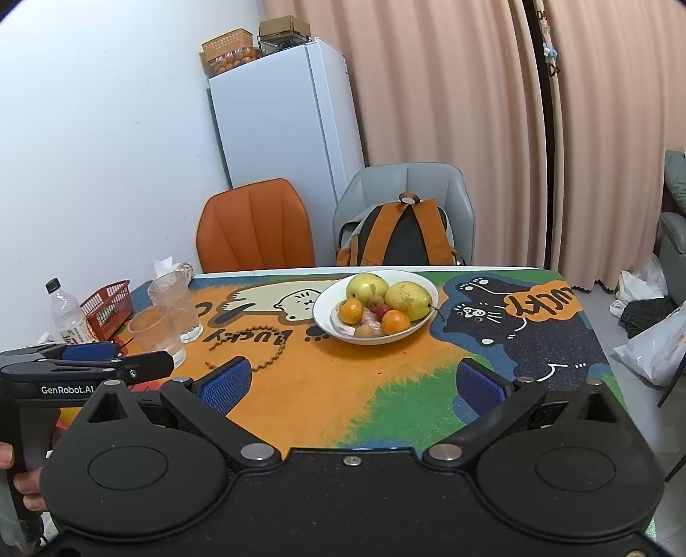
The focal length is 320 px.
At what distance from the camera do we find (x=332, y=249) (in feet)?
4.571

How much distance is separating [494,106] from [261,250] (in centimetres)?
132.1

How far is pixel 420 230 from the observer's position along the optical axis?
909 millimetres

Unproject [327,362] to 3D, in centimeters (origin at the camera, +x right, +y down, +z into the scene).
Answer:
(-3.7, 12.0, 47.0)

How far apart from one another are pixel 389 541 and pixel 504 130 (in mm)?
1738

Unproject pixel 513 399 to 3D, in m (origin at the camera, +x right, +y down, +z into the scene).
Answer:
(0.044, 0.032, 0.076)

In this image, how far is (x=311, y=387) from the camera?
16.76 inches

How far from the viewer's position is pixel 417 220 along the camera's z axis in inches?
36.73

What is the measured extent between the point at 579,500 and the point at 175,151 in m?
1.380

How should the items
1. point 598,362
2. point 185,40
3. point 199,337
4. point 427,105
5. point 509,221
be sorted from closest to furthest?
point 598,362, point 199,337, point 185,40, point 427,105, point 509,221

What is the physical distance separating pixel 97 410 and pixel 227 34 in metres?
1.542

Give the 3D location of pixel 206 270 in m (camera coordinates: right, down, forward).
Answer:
(-0.613, -0.051, 1.244)

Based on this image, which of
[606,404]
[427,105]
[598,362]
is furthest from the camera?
[427,105]

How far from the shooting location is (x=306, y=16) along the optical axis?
1291 mm

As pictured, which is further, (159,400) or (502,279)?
(502,279)

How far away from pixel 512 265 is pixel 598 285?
67.9 cm

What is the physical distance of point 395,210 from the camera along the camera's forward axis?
0.976 meters

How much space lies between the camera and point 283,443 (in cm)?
34.5

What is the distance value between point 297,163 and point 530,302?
1.069 metres

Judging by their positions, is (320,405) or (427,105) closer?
(320,405)

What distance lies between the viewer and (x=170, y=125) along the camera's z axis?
3.294 ft

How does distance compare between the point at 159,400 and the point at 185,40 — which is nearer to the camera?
the point at 159,400

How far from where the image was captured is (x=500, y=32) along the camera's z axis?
43.48 inches
